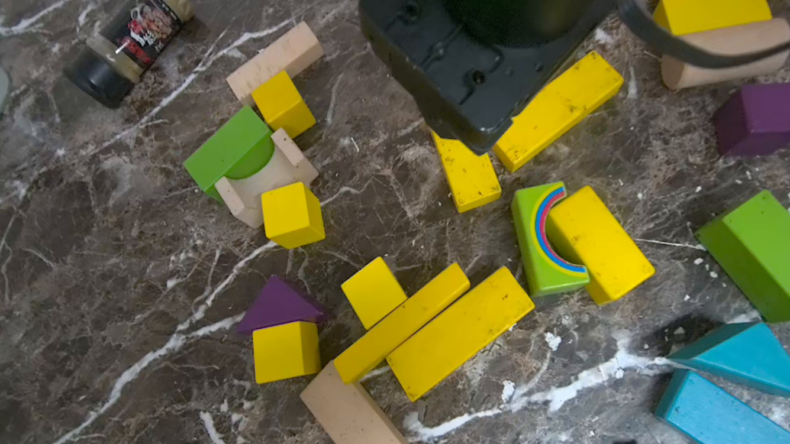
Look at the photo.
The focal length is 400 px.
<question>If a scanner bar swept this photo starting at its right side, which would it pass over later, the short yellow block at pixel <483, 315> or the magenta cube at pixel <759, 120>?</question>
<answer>the short yellow block</answer>
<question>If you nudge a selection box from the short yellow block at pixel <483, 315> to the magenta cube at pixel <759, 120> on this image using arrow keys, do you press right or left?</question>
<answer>right</answer>
